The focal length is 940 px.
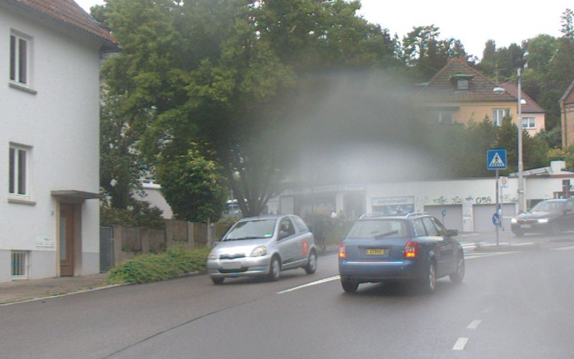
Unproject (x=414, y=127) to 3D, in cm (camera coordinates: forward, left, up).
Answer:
(6738, -904, 349)

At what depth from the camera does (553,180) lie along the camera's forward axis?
193 feet

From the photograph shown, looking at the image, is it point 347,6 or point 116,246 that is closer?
point 116,246

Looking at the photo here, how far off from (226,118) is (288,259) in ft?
31.5

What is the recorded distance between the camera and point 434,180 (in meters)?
60.0

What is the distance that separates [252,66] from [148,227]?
852 cm

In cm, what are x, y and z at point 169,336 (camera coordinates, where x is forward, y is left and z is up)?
(1175, 148, -188)

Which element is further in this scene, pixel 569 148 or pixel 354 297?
pixel 569 148

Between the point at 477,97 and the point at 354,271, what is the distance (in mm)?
64608

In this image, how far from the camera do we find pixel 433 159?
65341 mm

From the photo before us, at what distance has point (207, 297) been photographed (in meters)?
17.7

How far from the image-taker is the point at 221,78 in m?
28.5

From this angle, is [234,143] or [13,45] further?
[234,143]

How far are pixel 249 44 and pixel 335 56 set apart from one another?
9.89 feet

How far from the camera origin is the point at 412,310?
48.2ft

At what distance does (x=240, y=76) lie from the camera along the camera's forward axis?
3019 cm

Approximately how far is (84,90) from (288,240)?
10.2m

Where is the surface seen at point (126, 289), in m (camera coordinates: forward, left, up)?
(21.93, 3.76, -2.46)

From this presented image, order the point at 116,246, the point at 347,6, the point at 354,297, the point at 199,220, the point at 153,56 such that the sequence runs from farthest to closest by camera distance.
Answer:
1. the point at 199,220
2. the point at 347,6
3. the point at 116,246
4. the point at 153,56
5. the point at 354,297

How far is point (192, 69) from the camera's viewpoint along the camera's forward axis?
31.1 meters

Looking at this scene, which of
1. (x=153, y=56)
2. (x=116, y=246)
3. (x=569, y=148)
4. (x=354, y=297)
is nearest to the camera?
(x=354, y=297)

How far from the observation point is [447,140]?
6633cm

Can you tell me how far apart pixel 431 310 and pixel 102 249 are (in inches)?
701
